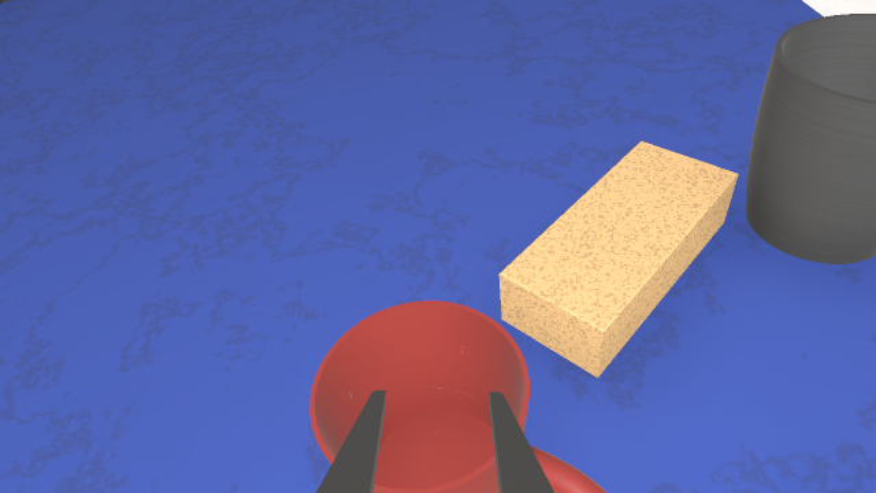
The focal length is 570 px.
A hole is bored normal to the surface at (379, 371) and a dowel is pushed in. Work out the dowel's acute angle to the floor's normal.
85°.
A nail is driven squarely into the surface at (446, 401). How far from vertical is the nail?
84°.
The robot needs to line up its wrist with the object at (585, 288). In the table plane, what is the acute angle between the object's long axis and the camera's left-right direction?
47°.
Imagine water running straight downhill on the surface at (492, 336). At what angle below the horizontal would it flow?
85°.
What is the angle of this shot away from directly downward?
46°.
